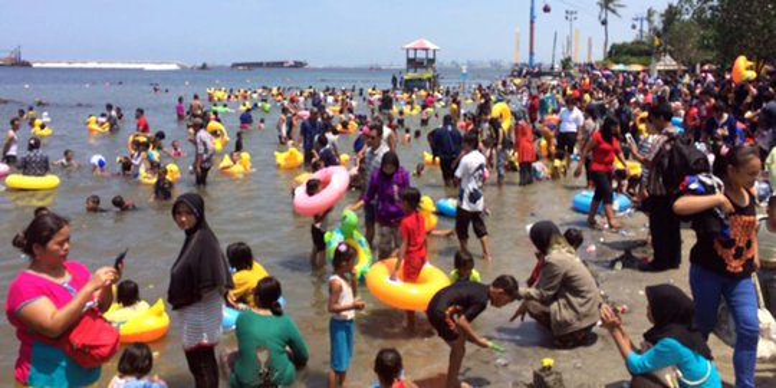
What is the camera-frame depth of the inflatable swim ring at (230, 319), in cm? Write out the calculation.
Opposite edges: (228, 306), (228, 330)
Physical size across the view ≈ 22.4 cm
Size in pixels = 330 − 306 = 24 px
Focal length ≈ 700 px
Distance from the camera = focal length × physical size / size in pixels = 700 × 22.4 / 24 = 653.3 cm
